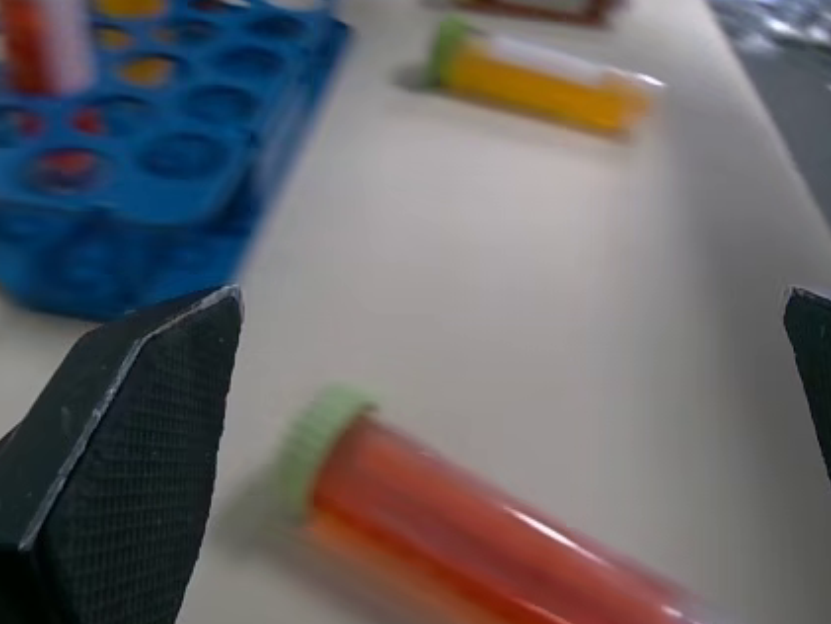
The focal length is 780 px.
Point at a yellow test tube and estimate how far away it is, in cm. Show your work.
Pixel: (500, 70)
Opposite edges: (433, 49), (643, 114)
Apparent size = √((643 - 433)² + (114 - 49)²) = 220 px
Real size ≈ 10.9 cm
Distance from the camera = focal length · real size / apparent size = 780 · 10.9 / 220 = 38.6 cm
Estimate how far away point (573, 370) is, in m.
0.257
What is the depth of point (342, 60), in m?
0.413
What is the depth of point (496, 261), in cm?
29.8
